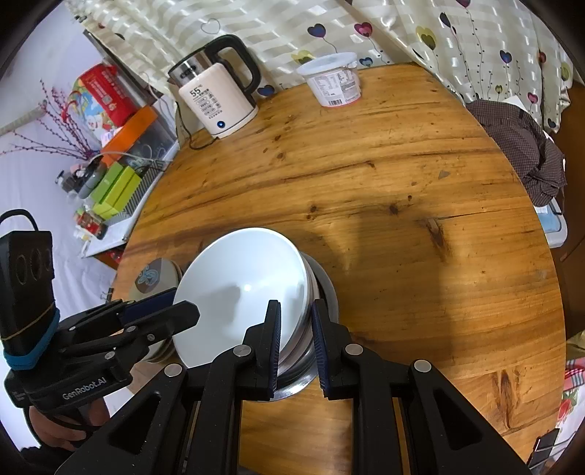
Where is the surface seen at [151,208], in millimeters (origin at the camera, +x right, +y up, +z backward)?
(-369, 103, -499)

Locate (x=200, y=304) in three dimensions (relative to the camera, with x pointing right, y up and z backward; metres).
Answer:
(-0.076, -0.047, -0.173)

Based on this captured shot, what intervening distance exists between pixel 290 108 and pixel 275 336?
1.612 feet

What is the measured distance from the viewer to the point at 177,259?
32.8 cm

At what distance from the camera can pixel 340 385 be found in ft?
0.21

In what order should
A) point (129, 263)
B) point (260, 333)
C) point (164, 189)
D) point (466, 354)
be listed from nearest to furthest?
point (260, 333)
point (466, 354)
point (129, 263)
point (164, 189)

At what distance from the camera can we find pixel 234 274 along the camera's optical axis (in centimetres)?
18.8

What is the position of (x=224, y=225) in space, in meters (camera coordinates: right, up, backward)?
(-0.097, 0.032, -0.312)

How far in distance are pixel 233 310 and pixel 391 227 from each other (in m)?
0.16

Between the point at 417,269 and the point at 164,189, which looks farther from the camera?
the point at 164,189

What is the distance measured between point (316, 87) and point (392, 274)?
348mm

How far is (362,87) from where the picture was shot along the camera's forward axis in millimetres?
371

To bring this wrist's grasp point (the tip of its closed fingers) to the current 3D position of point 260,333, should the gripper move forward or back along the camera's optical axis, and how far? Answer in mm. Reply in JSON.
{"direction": "back", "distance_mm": 39}

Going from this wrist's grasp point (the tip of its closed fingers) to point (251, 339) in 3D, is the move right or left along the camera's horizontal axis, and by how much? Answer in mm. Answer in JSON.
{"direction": "left", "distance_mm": 18}

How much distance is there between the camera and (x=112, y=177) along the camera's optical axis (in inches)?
21.13

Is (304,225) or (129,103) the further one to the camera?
(129,103)

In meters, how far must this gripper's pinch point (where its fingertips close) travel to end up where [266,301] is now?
0.05

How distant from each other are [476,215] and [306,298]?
0.19 meters

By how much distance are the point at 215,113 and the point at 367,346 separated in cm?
54.9

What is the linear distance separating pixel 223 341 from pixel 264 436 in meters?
0.10

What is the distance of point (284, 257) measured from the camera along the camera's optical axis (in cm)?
16.4

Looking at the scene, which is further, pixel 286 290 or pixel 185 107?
pixel 185 107

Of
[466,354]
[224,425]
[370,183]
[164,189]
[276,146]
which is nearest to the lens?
[224,425]

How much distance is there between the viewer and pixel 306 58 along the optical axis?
46.0 cm

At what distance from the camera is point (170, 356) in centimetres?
23.2

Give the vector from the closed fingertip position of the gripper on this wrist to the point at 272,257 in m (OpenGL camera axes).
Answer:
(-0.016, 0.029, -0.043)

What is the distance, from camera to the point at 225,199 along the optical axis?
346 millimetres
